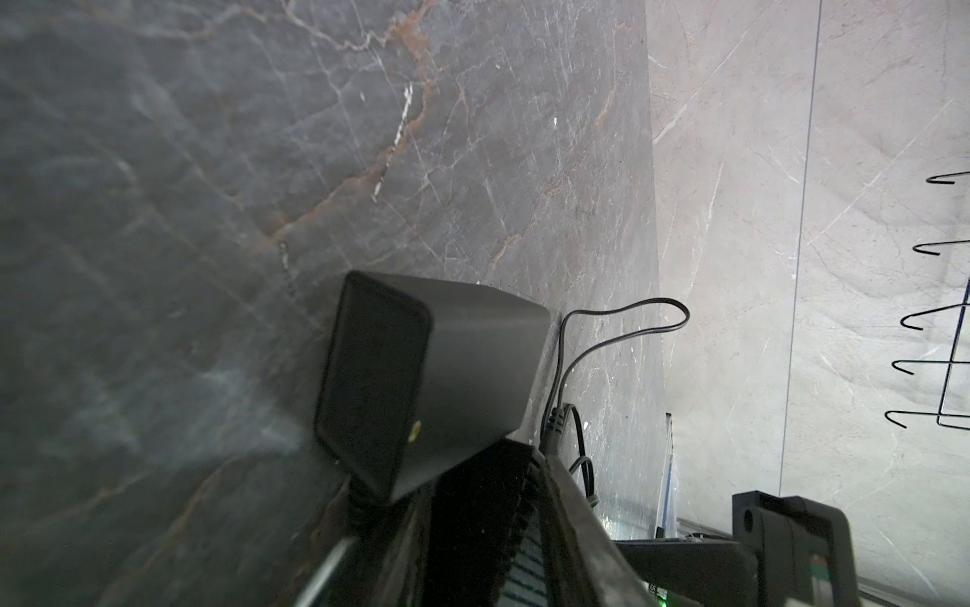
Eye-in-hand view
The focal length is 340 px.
estimated depth of the dark slab at <237, 150>: 6.0 centimetres
lateral move to align with the dark slab at <237, 150>: left by 4.3 centimetres
